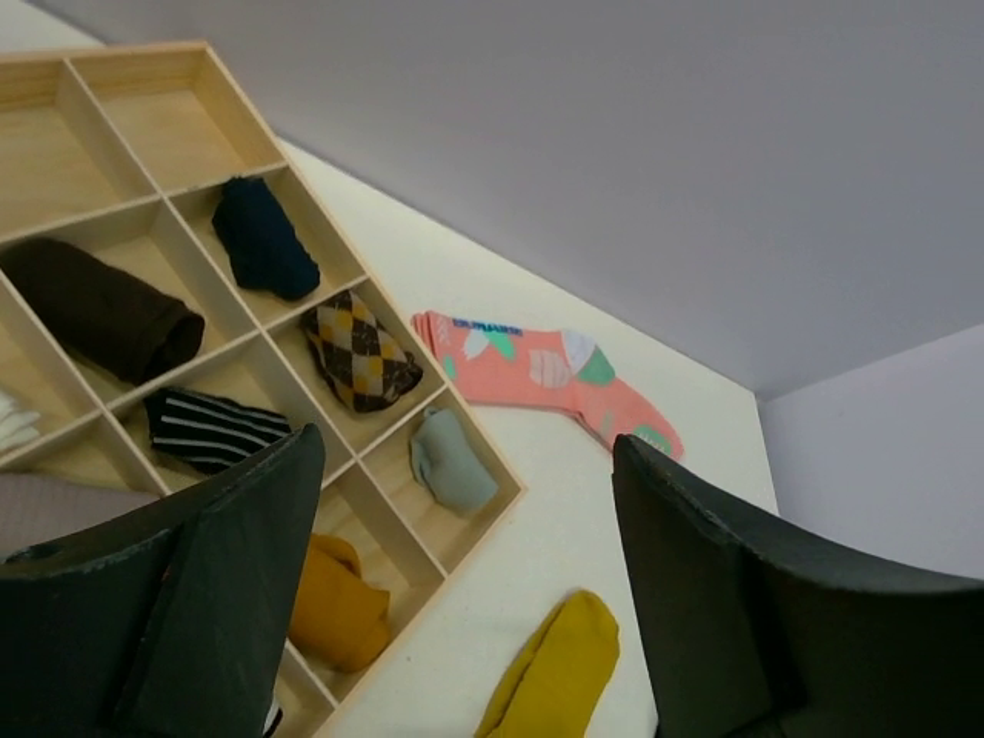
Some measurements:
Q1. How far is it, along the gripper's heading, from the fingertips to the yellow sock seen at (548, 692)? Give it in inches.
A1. The yellow sock seen at (548, 692) is 1.1 inches ahead.

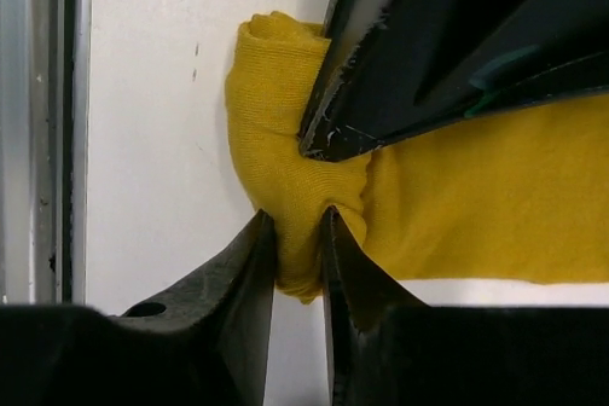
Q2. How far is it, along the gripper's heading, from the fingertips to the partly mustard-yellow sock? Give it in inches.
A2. The partly mustard-yellow sock is 0.7 inches ahead.

